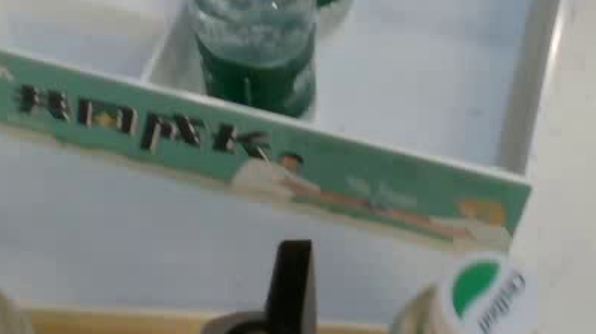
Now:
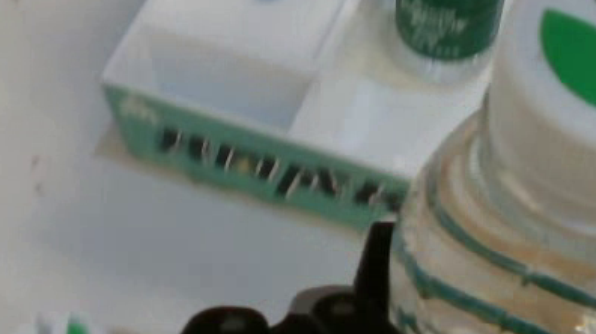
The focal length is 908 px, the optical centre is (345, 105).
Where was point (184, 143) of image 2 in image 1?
[43, 101]
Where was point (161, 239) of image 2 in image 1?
[28, 199]
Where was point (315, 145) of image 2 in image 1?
[167, 89]
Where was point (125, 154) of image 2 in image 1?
out of view
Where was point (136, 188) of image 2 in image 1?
[1, 151]
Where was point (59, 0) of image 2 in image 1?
out of view
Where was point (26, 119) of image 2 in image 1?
out of view
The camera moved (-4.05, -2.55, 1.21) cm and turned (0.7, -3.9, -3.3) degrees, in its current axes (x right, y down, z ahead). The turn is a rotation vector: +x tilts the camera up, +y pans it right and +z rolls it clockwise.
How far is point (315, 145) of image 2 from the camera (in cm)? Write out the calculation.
Match in image 1: (167, 89)
Lens distortion: small
Corrected for the turn = (167, 89) rotated by (-0.7, 3.9, 3.3) degrees = (231, 92)
Disparity in x = 231 - 315 = -84 px
Pixels from centre = 231 - 345 = -114 px
Depth = (focal length * move right - pixels from centre * move ahead) / disparity = (908 * (-4.05) - (-114) * 1.21) / (-84) = (-3677.4 - (-137.94)) / (-84) = -3539.46 / (-84) = 42.1 cm
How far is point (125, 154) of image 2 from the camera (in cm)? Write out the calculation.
Match in image 1: out of view, so can't triangulate
Depth ~ 52.3 cm
